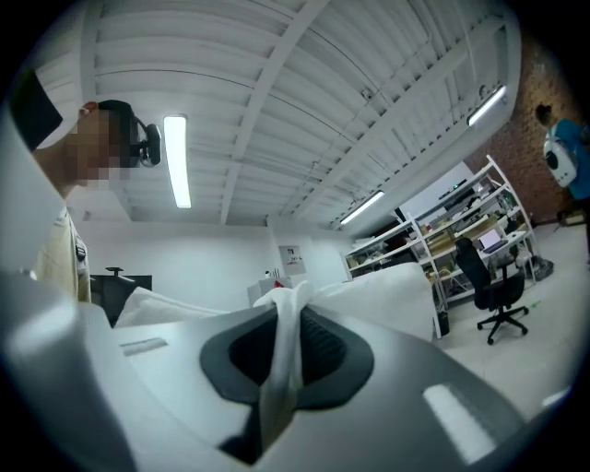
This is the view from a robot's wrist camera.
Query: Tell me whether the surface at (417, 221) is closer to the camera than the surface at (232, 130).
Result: No
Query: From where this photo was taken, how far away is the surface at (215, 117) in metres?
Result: About 1.30 m
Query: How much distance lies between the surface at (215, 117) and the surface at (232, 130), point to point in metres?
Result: About 0.29 m
